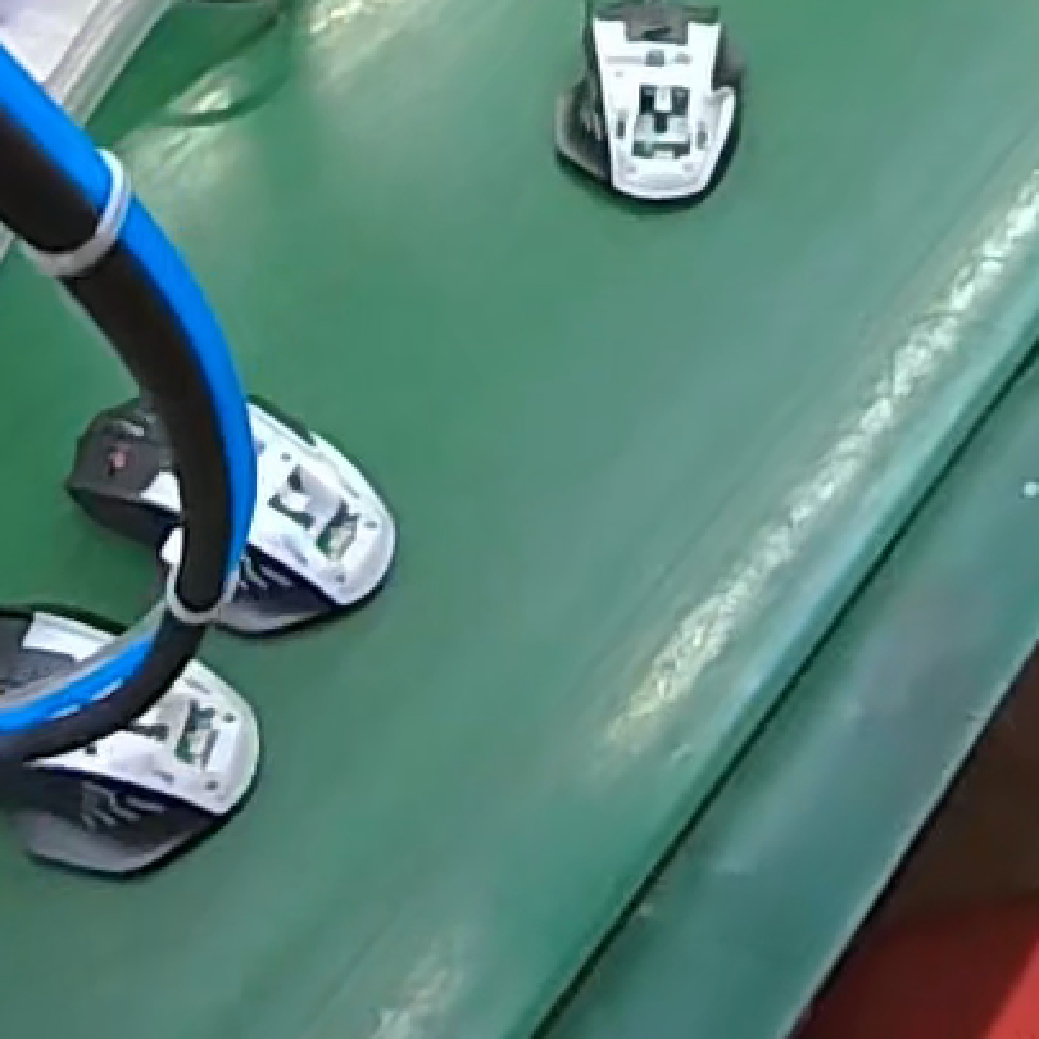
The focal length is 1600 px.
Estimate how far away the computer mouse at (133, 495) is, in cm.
55.0
